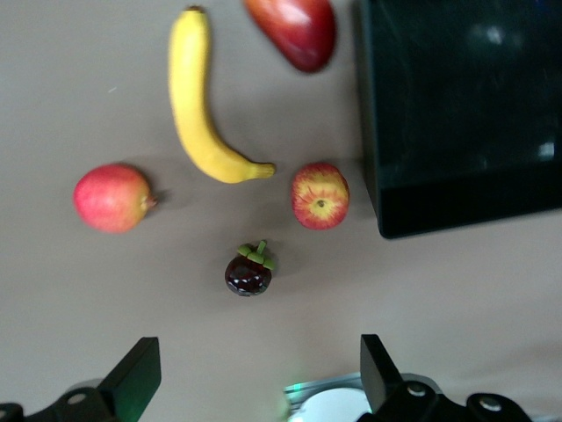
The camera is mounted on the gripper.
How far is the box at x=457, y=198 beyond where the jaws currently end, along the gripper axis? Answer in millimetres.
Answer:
231 mm
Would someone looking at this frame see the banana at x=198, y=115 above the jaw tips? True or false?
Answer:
true
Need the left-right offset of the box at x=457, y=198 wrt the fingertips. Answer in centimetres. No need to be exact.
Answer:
right: 21 cm
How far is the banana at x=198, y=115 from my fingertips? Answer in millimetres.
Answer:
265 mm
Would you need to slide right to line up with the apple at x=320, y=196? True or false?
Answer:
true
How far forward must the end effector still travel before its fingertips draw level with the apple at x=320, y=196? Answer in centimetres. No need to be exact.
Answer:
21 cm
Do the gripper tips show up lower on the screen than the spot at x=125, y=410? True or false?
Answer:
false
